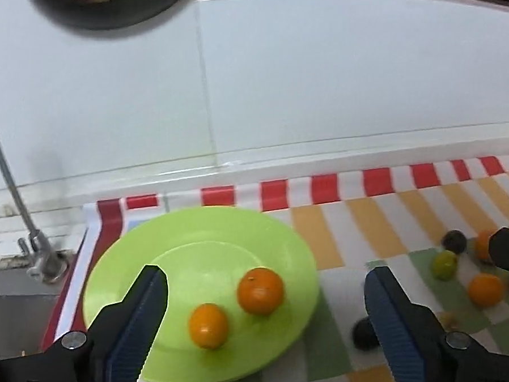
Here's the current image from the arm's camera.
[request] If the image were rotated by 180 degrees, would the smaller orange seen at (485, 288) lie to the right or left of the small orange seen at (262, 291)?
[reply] left
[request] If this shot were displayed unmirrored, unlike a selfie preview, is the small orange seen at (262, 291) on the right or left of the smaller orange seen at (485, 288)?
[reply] left
